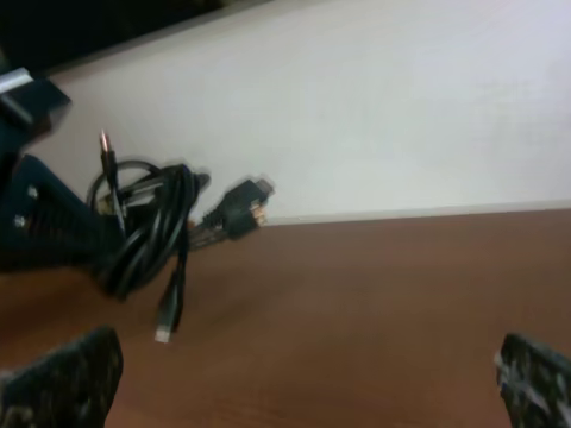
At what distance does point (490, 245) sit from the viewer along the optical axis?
0.52 m

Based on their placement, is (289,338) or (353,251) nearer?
(289,338)

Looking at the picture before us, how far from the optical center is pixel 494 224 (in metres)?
0.56

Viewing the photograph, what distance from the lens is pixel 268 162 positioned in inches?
28.85

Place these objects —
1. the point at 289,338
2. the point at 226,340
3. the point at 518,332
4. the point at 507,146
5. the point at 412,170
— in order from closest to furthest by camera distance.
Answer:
the point at 518,332
the point at 289,338
the point at 226,340
the point at 507,146
the point at 412,170

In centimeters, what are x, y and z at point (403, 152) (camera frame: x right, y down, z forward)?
(19.4, -10.0, 61.8)

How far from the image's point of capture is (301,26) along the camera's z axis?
593 mm

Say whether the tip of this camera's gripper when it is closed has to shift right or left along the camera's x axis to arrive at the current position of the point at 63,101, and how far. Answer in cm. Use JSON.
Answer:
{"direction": "left", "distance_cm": 16.6}

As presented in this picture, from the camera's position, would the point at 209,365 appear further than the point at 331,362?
Yes

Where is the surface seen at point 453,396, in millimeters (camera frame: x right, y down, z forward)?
(156, 169, 345)

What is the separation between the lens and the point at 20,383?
0.07 metres

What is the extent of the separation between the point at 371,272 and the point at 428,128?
0.24 m

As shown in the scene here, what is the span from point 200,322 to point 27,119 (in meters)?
0.38

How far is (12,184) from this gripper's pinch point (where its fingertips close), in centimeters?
21.9

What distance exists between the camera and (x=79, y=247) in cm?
25.0

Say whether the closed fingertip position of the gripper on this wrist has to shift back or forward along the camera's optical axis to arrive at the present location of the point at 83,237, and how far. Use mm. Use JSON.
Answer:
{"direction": "forward", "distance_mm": 159}

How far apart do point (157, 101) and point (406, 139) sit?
1.585 feet

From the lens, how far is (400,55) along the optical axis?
55.3cm

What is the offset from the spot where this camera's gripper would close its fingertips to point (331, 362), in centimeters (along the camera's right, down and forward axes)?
(4.5, 13.1, 33.4)

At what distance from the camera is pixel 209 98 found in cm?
71.9

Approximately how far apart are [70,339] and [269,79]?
527mm

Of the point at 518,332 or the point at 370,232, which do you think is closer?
the point at 518,332

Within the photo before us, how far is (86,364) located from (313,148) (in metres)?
0.62

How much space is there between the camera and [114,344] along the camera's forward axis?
0.10 meters

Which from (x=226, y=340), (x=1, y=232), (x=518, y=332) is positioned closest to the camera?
(x=1, y=232)

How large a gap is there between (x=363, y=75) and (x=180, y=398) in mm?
507

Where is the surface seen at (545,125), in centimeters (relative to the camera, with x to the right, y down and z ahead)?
(36.6, -12.5, 51.5)
